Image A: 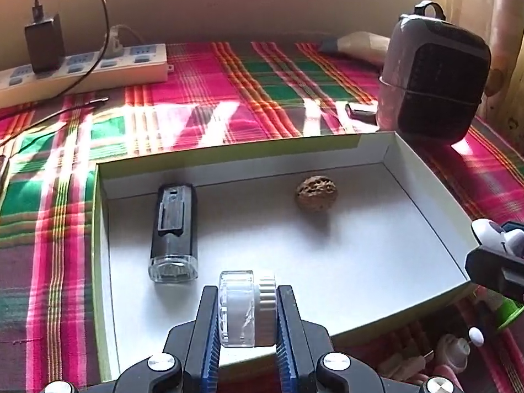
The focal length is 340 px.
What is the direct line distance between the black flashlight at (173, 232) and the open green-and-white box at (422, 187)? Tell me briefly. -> Just about 19.3 cm.
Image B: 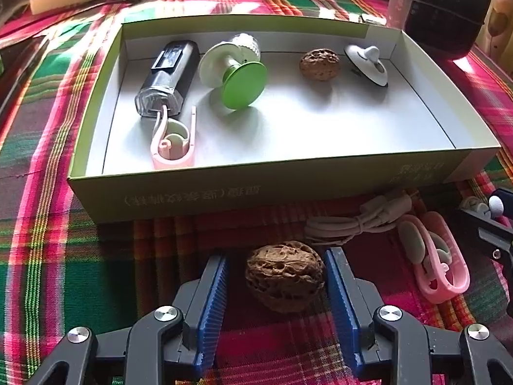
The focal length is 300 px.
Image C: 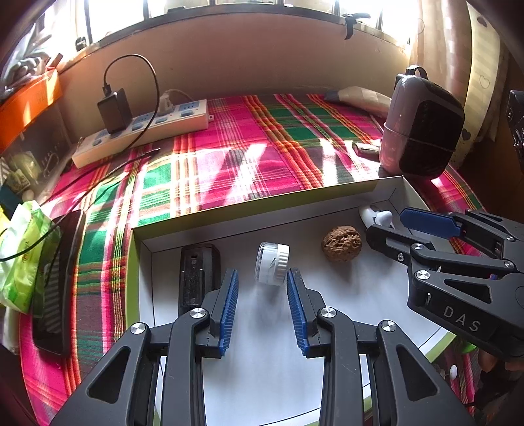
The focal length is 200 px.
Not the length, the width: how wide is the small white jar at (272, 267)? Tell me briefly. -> Something like 1.9 cm.
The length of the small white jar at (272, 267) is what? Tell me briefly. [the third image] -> I'd put the small white jar at (272, 267) at 2.6 cm.
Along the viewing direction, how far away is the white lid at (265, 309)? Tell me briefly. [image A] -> Its depth is about 9.9 cm.
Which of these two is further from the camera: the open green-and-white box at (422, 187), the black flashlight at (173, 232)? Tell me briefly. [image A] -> That would be the open green-and-white box.
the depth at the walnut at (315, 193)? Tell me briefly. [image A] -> It's 22.5 cm away.
